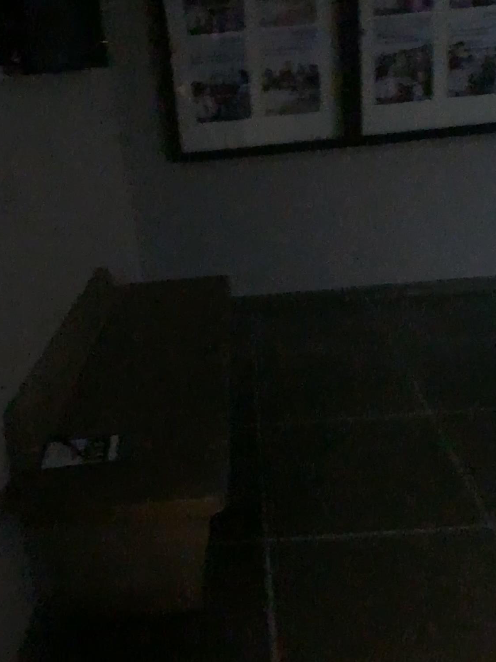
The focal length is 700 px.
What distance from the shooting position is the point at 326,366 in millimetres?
3258

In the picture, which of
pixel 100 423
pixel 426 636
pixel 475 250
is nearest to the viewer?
pixel 426 636

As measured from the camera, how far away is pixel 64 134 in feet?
8.84

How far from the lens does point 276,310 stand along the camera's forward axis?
3.95 m

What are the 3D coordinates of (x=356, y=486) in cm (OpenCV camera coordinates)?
(36, 52, 240)

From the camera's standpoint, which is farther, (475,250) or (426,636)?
(475,250)

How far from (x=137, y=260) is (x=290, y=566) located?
230 centimetres

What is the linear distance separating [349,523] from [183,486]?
2.46 ft

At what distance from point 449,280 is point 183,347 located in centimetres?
217

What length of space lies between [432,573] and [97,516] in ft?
3.13

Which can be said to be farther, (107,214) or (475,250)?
(475,250)

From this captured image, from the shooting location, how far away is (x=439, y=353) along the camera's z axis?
3.29m

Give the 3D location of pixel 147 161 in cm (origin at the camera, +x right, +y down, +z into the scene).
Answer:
(-55, -92, 378)

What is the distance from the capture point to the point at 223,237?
396cm

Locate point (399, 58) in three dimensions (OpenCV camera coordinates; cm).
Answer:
(79, -142, 362)

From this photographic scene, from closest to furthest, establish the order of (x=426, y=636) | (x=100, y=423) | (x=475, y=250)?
(x=426, y=636) → (x=100, y=423) → (x=475, y=250)

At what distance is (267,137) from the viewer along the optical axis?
12.3 ft

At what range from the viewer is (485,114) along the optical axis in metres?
3.72

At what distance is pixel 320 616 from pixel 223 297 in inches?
55.6

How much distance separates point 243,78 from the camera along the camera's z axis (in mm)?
3623

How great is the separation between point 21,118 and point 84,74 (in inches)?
41.8

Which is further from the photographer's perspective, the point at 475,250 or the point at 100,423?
the point at 475,250

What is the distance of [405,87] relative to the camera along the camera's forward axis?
368cm
